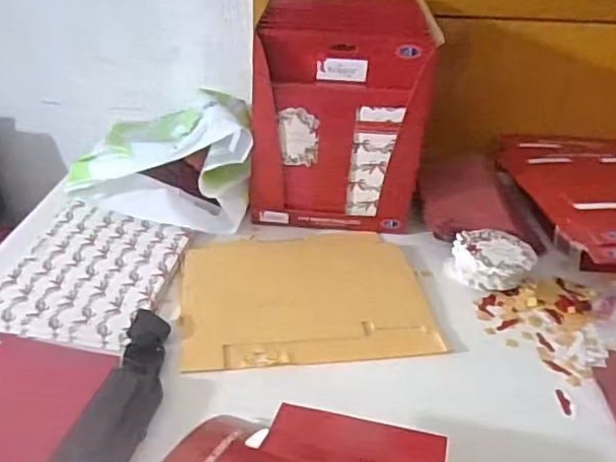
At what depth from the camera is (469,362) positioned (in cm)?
57.6

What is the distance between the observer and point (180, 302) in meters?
0.610

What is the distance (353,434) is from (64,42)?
80.4 cm

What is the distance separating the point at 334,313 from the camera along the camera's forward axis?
617 mm

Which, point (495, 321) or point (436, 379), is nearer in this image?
point (436, 379)

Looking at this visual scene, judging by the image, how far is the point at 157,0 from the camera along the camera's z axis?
881 millimetres

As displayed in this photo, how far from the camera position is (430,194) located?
2.443 feet

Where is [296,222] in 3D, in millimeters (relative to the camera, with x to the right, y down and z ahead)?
(-16, -11, 751)

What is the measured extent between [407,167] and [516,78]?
0.311 meters

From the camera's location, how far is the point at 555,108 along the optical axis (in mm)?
923

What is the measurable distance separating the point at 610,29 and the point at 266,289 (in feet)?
2.002

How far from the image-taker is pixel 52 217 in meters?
0.738

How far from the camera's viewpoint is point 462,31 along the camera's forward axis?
2.763ft

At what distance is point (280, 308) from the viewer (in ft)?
2.031

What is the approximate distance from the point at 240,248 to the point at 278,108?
17.1 cm

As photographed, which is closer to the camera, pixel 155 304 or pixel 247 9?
pixel 155 304

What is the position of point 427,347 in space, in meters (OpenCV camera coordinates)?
(0.116, 0.115, 0.585)

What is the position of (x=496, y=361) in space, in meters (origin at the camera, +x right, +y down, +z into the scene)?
(0.181, 0.126, 0.579)

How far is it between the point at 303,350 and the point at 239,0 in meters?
0.549

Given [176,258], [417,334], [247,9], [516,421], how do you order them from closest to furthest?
1. [516,421]
2. [417,334]
3. [176,258]
4. [247,9]

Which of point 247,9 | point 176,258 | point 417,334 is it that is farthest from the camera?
point 247,9

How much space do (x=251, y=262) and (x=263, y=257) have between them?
1.8 centimetres

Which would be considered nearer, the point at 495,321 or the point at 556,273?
the point at 495,321
